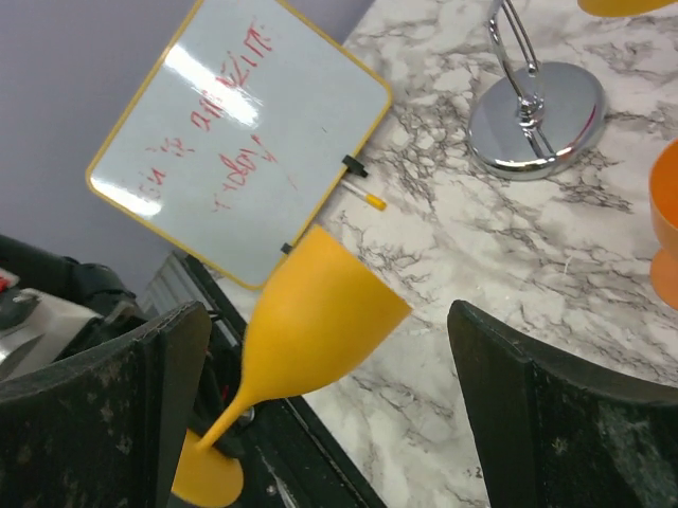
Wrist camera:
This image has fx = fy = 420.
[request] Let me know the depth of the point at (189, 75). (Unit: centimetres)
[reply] Roughly 53.8 centimetres from the viewpoint.
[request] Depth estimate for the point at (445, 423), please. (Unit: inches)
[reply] Approximately 16.4 inches.
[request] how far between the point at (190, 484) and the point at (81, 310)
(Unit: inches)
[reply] Around 5.1 inches.
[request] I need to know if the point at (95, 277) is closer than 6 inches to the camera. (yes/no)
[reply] no
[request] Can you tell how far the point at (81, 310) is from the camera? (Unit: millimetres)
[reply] Around 265 millimetres.
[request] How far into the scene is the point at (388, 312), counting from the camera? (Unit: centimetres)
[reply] Roughly 23.4 centimetres.
